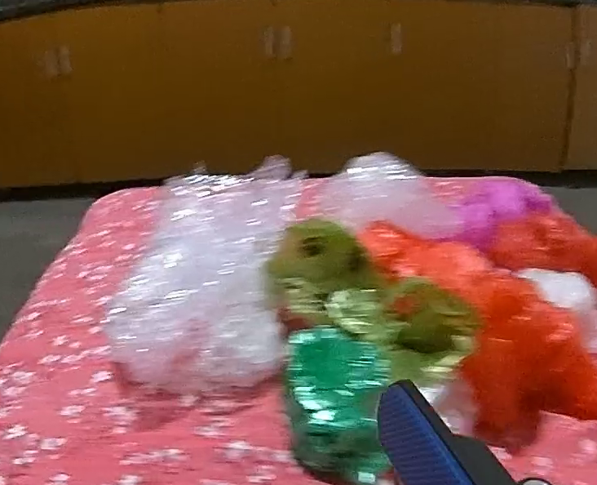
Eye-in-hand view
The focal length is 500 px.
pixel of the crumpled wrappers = (376,319)
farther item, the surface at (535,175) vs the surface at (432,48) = surface at (535,175)
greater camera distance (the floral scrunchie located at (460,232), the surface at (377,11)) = not in this picture
